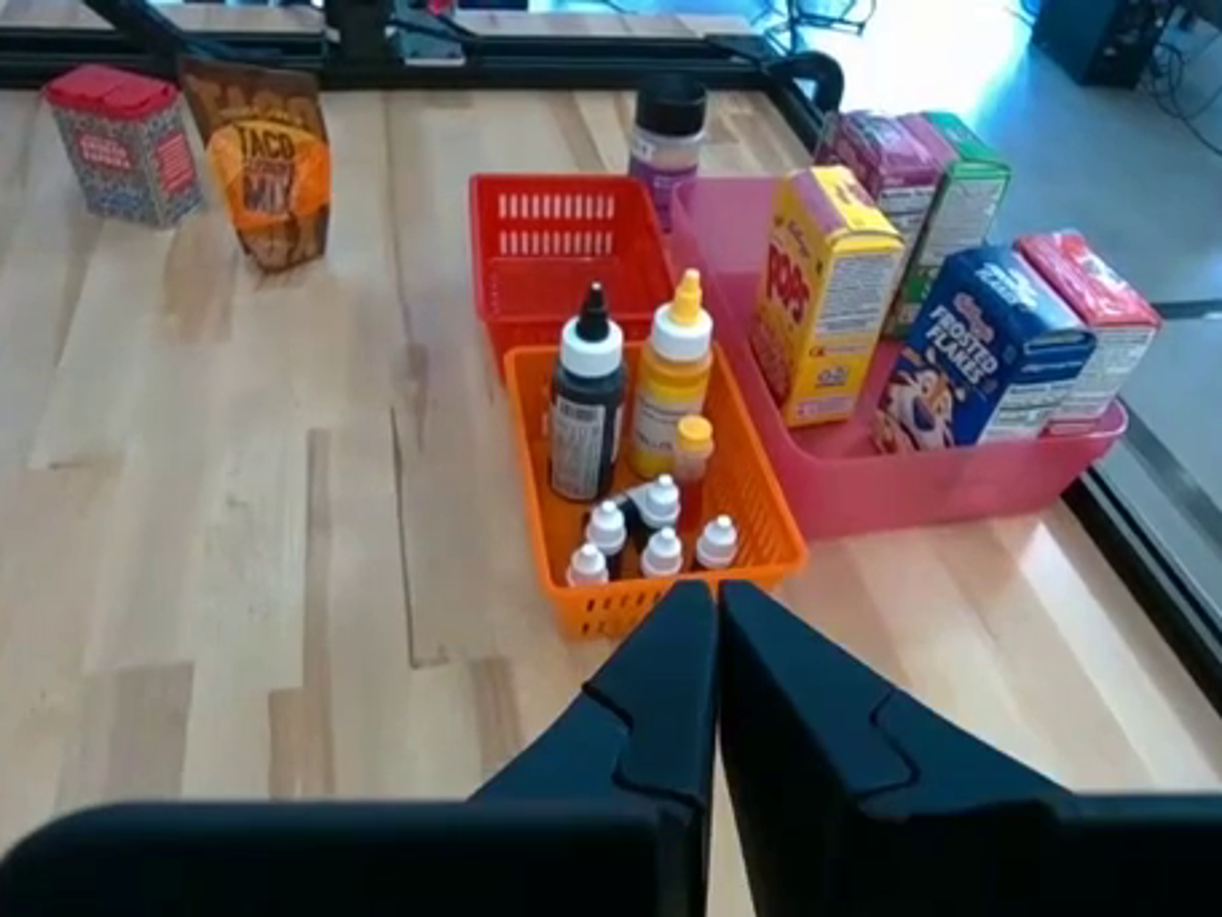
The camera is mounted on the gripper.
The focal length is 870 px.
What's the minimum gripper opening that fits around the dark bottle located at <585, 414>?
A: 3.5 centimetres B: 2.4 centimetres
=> A
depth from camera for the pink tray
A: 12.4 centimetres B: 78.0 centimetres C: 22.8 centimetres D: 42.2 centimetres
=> D
